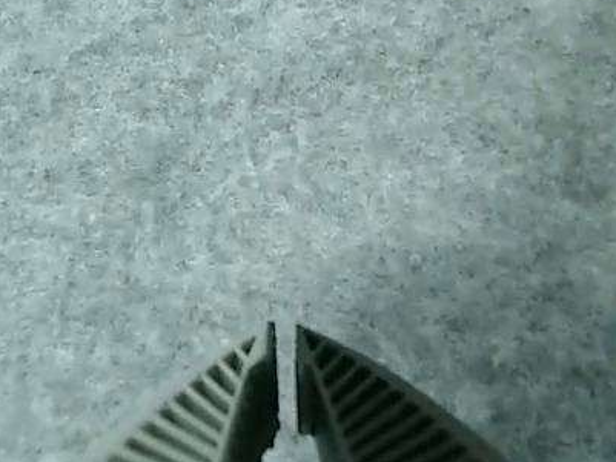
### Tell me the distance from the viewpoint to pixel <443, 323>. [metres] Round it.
About 0.16 metres

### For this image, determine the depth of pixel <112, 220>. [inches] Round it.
About 7 inches

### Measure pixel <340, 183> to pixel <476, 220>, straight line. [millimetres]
About 35 millimetres

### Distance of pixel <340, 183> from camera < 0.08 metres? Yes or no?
No

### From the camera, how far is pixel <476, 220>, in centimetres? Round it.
About 17 centimetres

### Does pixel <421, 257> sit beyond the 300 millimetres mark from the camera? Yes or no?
No

